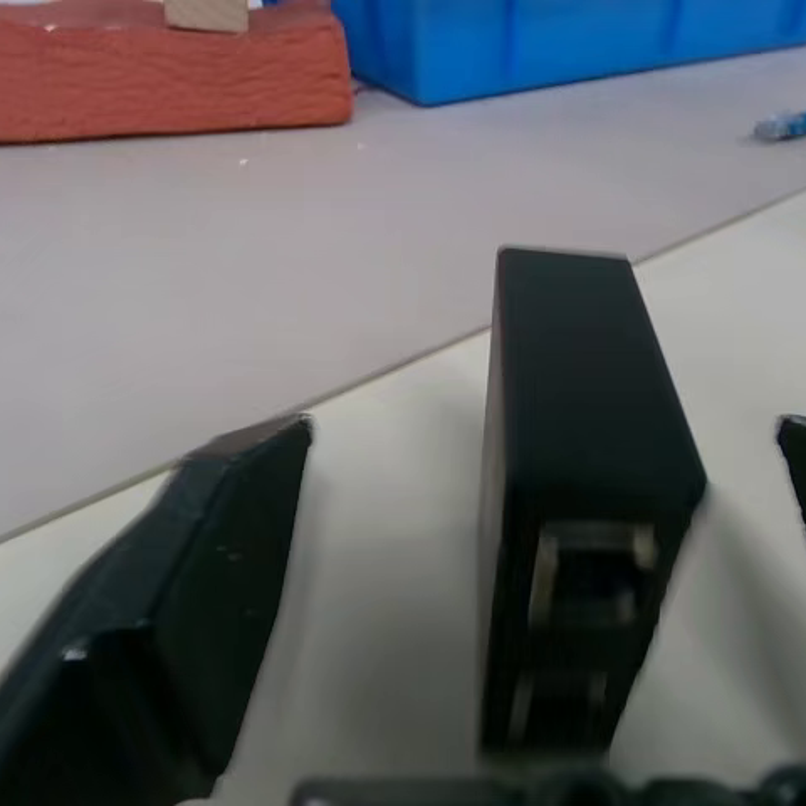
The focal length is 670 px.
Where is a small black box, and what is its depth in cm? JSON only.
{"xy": [580, 462], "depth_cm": 6.3}
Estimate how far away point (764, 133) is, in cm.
30.5
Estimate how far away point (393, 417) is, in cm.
14.6
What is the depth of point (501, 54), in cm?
32.8
